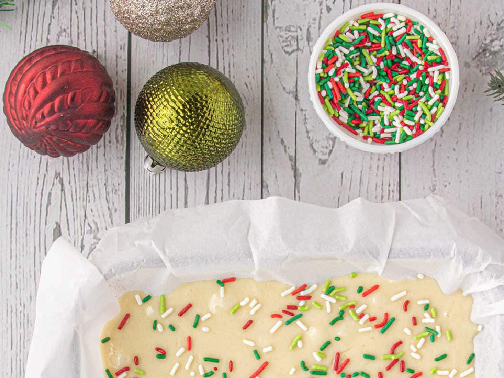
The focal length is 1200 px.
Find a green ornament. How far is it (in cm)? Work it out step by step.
Pixel: (188, 117)
Opposite edges: (145, 150), (231, 83)
Span in the image = sqrt((231 - 145)^2 + (150 - 83)^2) = 109 px
True span: about 5.5 cm
Distance = focal length * true span / span in the image = 1200 * 5.5 / 109 = 60.6 cm
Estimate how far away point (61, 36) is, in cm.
65.9
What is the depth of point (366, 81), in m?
0.641
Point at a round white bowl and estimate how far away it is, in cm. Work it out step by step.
Pixel: (438, 38)
Opposite edges: (359, 147), (407, 6)
Span in the image = sqrt((407 - 359)^2 + (147 - 6)^2) = 149 px
True span: about 7.9 cm
Distance = focal length * true span / span in the image = 1200 * 7.9 / 149 = 63.6 cm
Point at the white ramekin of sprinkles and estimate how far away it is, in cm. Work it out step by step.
Pixel: (384, 76)
Opposite edges: (322, 33), (444, 121)
Span in the image = sqrt((444 - 322)^2 + (121 - 33)^2) = 150 px
True span: about 8.0 cm
Distance = focal length * true span / span in the image = 1200 * 8.0 / 150 = 64.0 cm
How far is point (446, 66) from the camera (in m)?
0.637
